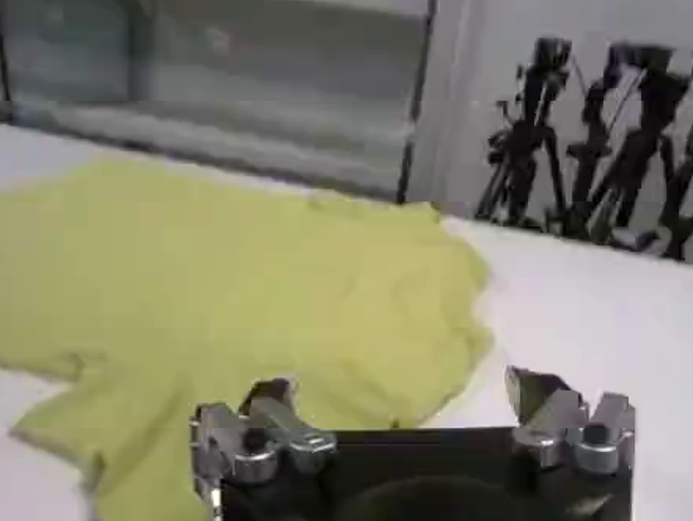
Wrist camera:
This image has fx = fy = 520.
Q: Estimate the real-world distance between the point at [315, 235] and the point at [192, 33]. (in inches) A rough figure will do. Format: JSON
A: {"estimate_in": 45}
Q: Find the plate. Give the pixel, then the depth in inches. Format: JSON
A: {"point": null, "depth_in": null}
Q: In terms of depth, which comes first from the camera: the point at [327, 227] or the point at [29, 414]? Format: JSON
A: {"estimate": "point at [29, 414]"}
